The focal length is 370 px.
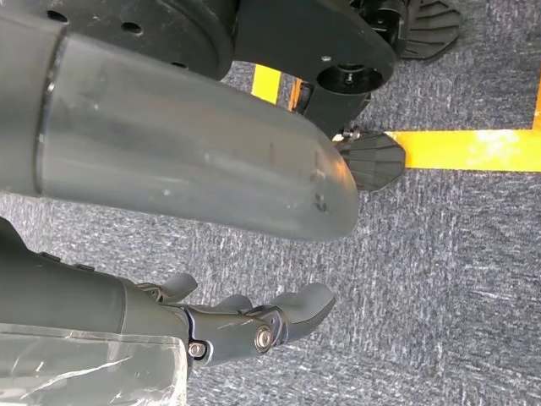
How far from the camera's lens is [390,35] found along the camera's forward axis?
0.846 ft

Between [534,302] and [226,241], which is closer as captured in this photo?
[534,302]

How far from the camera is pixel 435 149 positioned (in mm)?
622

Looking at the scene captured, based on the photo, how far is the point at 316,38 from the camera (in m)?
0.236

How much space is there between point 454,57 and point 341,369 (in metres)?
0.555

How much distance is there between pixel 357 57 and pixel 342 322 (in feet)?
1.640

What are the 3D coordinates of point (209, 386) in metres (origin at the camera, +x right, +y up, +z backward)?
(-0.127, -0.380, -0.735)

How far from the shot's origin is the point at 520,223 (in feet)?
1.839

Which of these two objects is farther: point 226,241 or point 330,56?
point 226,241

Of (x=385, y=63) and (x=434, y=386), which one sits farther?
(x=434, y=386)

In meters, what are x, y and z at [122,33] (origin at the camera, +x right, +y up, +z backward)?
(-0.066, 0.076, -0.157)

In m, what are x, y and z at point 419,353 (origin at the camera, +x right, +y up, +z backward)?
(0.232, -0.235, -0.588)

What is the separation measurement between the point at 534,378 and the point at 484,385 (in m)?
0.060

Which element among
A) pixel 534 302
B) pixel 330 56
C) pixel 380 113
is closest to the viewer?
pixel 330 56

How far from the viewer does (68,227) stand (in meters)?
1.000

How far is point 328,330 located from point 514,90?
18.93 inches

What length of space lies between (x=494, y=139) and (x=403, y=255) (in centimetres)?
22.2

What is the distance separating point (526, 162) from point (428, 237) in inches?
6.67

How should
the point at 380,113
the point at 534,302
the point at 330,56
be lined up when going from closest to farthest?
the point at 330,56
the point at 534,302
the point at 380,113

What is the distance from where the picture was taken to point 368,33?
0.765 feet

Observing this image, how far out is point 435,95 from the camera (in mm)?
634

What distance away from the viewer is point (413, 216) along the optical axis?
62.3 cm

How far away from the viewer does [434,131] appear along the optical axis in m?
0.627
